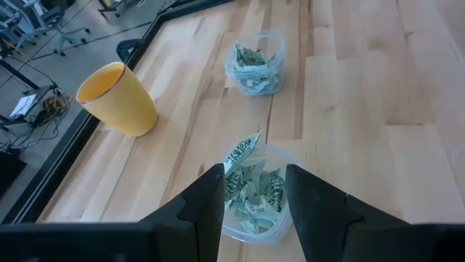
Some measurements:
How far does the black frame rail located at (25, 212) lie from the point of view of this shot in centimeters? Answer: Approx. 36cm.
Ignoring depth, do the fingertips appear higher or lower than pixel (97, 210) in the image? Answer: Higher.
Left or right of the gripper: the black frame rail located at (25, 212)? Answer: Left.
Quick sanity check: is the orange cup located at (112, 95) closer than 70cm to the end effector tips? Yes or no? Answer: Yes.
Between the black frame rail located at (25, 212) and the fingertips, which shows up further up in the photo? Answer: The fingertips.
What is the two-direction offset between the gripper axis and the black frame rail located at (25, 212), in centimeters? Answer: Left by 34cm; down by 18cm.
